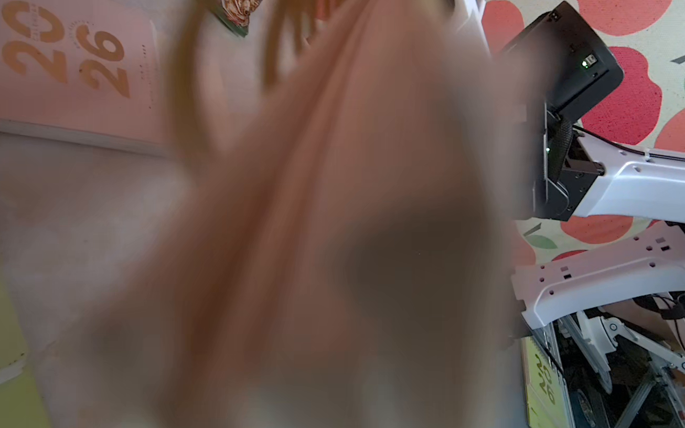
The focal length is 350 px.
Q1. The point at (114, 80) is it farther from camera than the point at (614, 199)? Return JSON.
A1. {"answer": true}

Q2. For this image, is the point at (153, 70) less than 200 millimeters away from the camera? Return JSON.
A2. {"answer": false}

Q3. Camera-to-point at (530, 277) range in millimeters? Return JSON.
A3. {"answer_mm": 448}

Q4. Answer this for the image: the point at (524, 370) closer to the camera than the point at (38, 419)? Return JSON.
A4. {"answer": false}

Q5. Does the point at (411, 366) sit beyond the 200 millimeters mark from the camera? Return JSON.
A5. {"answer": false}

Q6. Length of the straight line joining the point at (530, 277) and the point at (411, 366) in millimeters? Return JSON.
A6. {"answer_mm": 414}

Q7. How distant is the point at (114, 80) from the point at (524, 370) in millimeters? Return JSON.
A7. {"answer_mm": 840}

